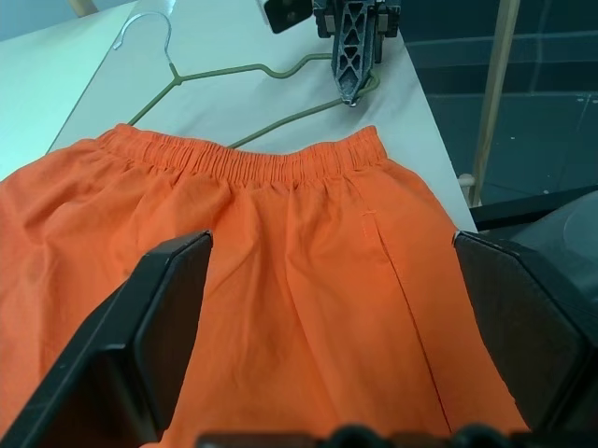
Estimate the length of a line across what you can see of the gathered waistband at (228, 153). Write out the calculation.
Actual size ≈ 20.5 cm
Endpoints: (110, 153), (386, 155)
Apparent size = √((386 − 110)² + (155 − 153)²) = 276 px
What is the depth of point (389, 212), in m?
0.211
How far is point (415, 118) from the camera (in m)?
0.287
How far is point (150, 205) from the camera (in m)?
0.245
